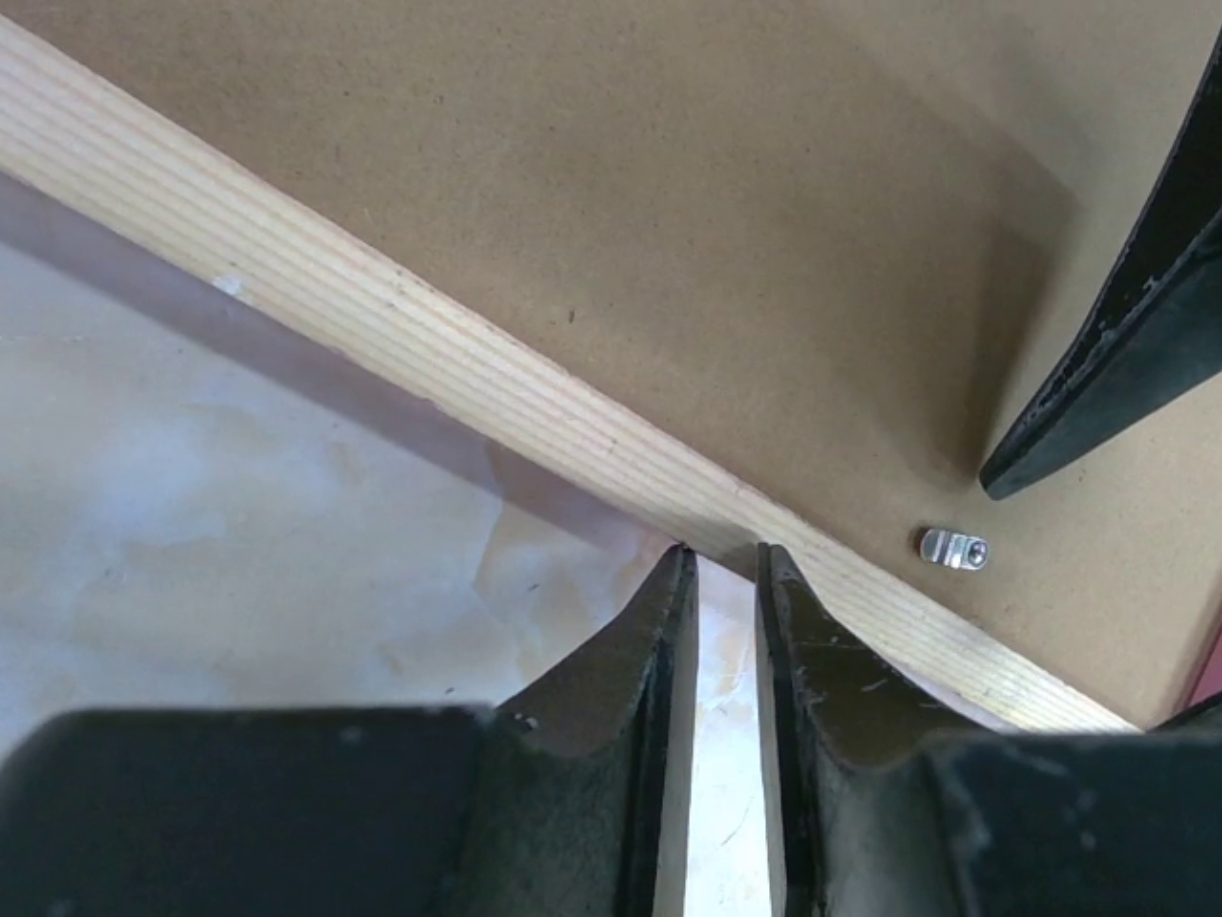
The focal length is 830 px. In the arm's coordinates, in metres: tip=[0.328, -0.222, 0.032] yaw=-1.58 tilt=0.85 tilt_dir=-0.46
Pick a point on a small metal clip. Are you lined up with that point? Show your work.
Small metal clip: at (951, 549)
Spot straight below the gripper: (725, 565)
Gap right in the image ~ 0.062 m
Gap up in the image ~ -0.005 m
Image right, in the arm's axes = (cos(yaw), sin(yaw)) = (cos(-1.58), sin(-1.58)) = (-0.009, -1.000)
Image up, in the arm's axes = (-sin(yaw), cos(yaw)) = (1.000, -0.009)
Move = gap right * image right + gap up * image up = 0.062 * (-0.009, -1.000) + (-0.005) * (1.000, -0.009) = (-0.006, -0.062) m
Target = tip + move = (0.328, -0.222) + (-0.006, -0.062) = (0.322, -0.284) m
Distance to move = sqrt((-0.006)**2 + (-0.062)**2) = 0.062 m
Lined up (within 0.02 m)? 0.062 >= 0.02, so no
